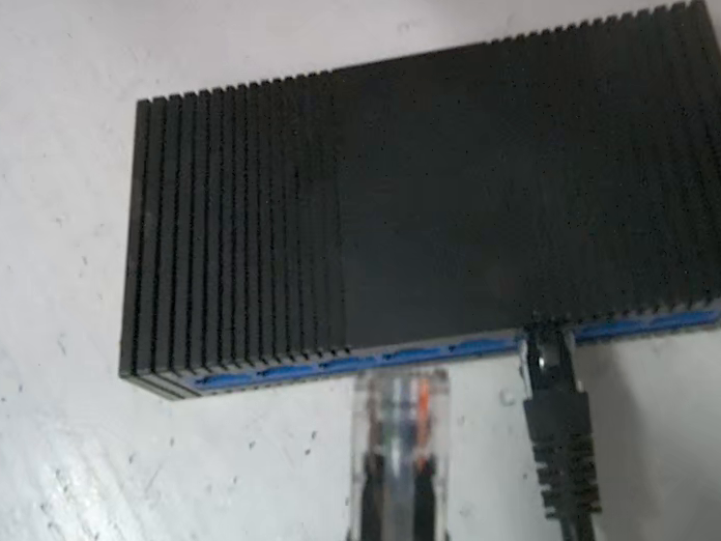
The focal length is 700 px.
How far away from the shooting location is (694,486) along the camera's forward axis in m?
0.151

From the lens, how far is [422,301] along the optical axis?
0.148 metres

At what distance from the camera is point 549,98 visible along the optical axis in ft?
0.504

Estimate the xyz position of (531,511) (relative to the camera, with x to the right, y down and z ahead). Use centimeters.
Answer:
(3.8, 4.8, 15.6)

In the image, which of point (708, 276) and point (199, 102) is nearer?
point (708, 276)

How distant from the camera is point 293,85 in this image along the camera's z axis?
6.64 inches

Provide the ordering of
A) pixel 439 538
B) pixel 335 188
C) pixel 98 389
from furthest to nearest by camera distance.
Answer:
pixel 98 389
pixel 335 188
pixel 439 538

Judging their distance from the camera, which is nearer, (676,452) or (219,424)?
(676,452)

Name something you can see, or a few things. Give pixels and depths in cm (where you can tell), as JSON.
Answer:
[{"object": "clear plug", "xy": [400, 453]}, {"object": "switch", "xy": [449, 206], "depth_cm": 15.2}]

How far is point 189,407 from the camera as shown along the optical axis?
0.180m

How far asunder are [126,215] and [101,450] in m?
0.059

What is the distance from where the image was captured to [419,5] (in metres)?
0.198

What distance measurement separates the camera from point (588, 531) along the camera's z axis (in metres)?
0.140

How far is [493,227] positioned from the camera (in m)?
0.148

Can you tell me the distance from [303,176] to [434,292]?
0.132 ft

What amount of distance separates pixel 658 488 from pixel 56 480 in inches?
5.56

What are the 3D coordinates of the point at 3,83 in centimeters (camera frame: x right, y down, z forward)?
(-11.3, -5.6, 22.2)

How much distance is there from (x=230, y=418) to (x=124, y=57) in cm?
11.1
